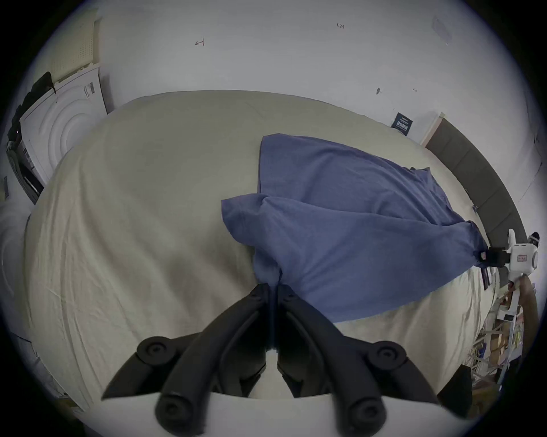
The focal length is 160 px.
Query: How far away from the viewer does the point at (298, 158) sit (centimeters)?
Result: roughly 24.8 centimeters
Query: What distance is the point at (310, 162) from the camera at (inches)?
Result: roughly 9.6 inches
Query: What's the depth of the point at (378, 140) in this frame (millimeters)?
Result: roughly 471 millimeters
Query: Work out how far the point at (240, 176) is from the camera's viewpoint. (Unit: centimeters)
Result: roughly 23.3 centimeters
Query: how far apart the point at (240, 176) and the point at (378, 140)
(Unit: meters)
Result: roughly 0.545 meters
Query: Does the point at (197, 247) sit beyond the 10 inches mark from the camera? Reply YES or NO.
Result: NO
